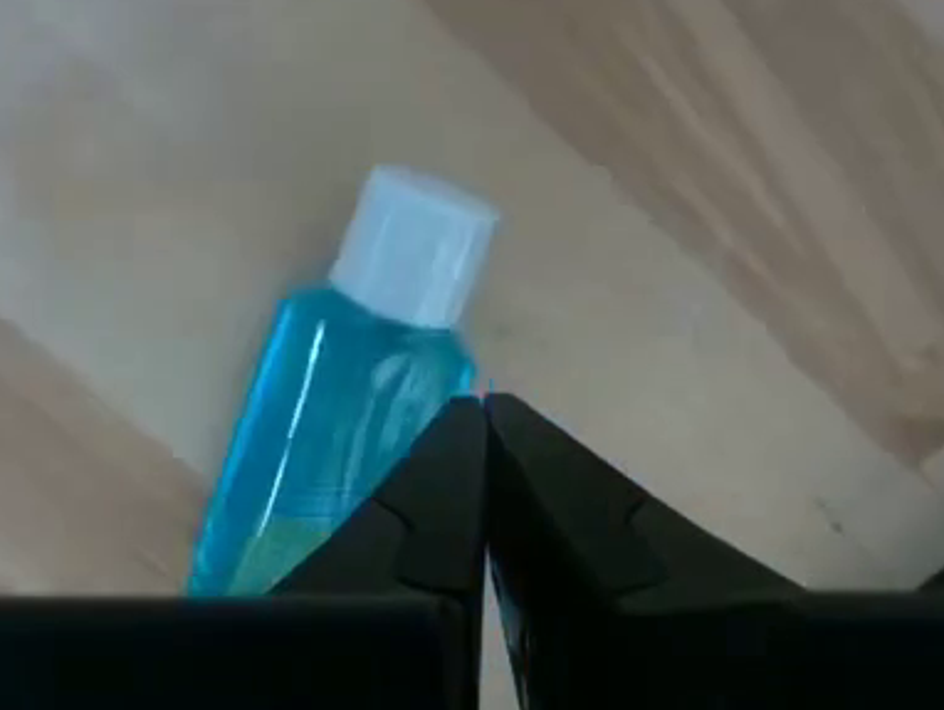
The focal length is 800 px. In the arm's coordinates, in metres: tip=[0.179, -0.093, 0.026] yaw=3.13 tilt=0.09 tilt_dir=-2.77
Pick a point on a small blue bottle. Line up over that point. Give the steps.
Small blue bottle: pixel (337, 406)
Where the gripper would land: (454, 318)
Error right in the picture ≈ -0.022 m
Error up in the picture ≈ -0.016 m
Picture right, in the arm's axes = (cos(yaw), sin(yaw)) = (cos(3.13), sin(3.13)) = (-1.000, 0.012)
Picture up, in the arm's axes = (-sin(yaw), cos(yaw)) = (-0.012, -1.000)
Move = error right · picture right + error up · picture up = -0.022 · (-1.000, 0.012) + (-0.016) · (-0.012, -1.000) = (0.022, 0.016) m
Goal = tip + move = (0.179, -0.093) + (0.022, 0.016) = (0.201, -0.077) m
Distance to move = √(0.022² + 0.016²) = 0.027 m
Lined up already (within 0.02 m)? 0.027 ≥ 0.02, so no
